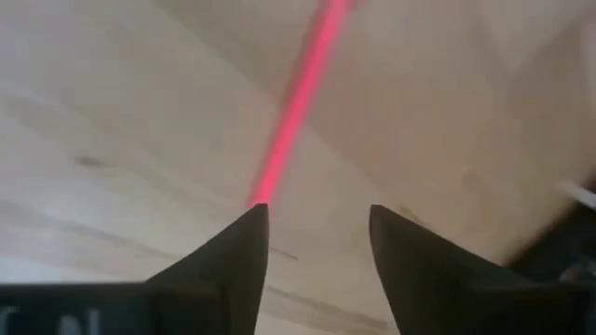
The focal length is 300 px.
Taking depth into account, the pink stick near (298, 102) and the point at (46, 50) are 88 mm apart.
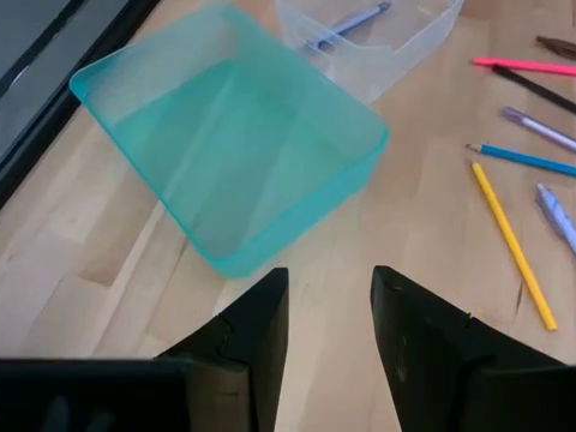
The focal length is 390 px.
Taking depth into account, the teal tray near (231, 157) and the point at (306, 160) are 77 mm apart.
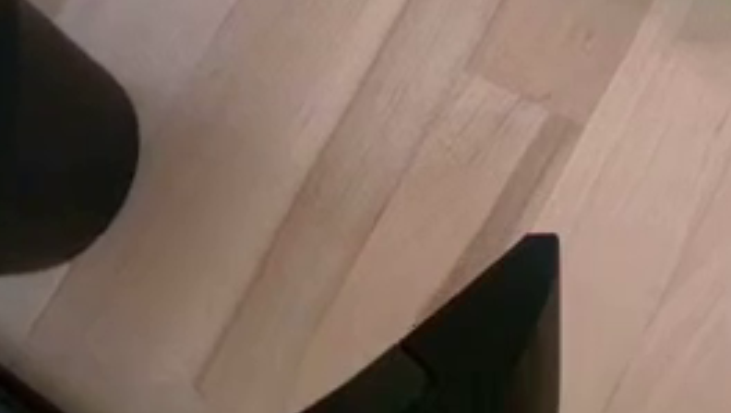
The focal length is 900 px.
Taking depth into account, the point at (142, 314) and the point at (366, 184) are 89 mm apart.
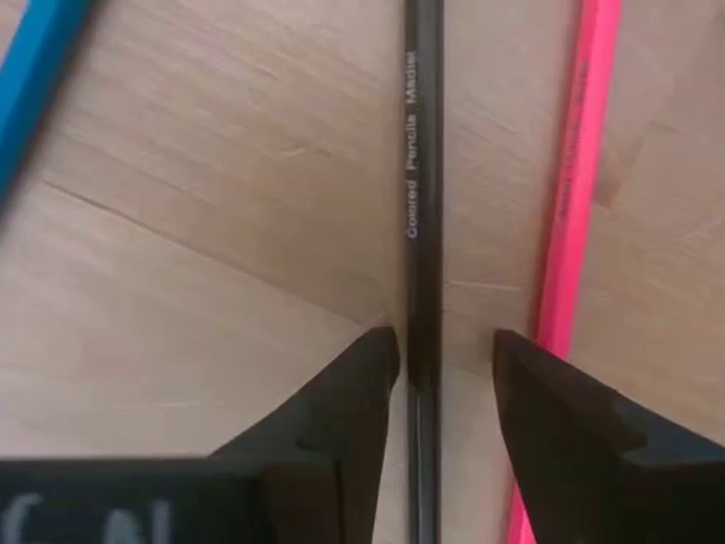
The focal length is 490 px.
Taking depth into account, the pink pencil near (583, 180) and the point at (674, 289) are 32 mm apart.
